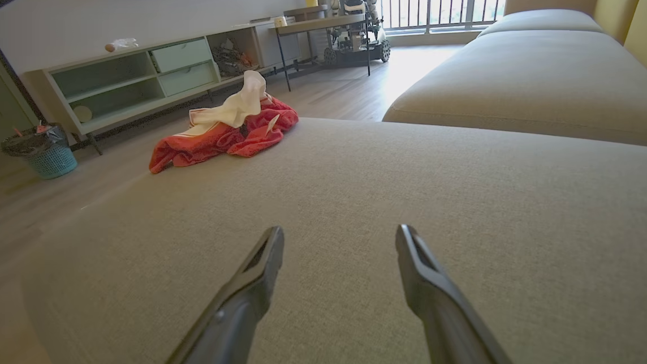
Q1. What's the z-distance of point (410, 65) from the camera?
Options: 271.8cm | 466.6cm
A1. 271.8cm

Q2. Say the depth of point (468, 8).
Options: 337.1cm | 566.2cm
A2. 337.1cm

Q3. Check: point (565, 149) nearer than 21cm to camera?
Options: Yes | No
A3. No

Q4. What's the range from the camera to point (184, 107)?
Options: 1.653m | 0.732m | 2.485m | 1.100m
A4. 2.485m

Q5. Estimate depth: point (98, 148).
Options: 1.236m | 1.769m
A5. 1.769m

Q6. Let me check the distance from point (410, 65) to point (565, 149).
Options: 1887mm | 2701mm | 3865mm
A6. 2701mm

